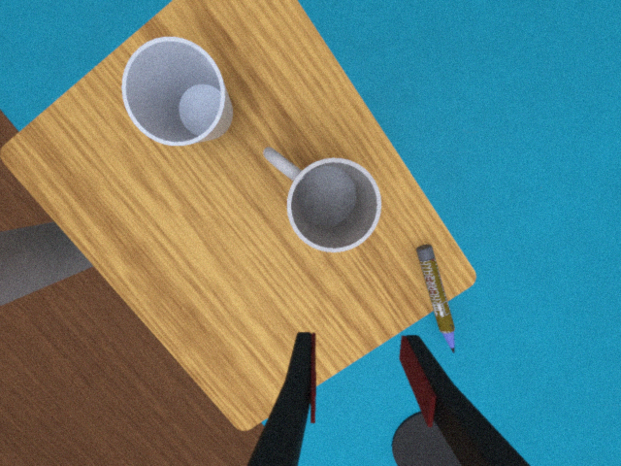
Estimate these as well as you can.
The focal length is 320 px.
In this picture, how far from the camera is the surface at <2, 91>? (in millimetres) Roughly 321 millimetres.
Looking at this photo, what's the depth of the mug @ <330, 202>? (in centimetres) Roughly 33.6 centimetres.
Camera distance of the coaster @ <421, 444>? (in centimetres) Roughly 39.0 centimetres.
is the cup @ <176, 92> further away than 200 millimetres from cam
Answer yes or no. Yes.
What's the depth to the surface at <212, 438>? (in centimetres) Roughly 113.0 centimetres.
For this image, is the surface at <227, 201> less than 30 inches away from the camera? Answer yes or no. Yes.
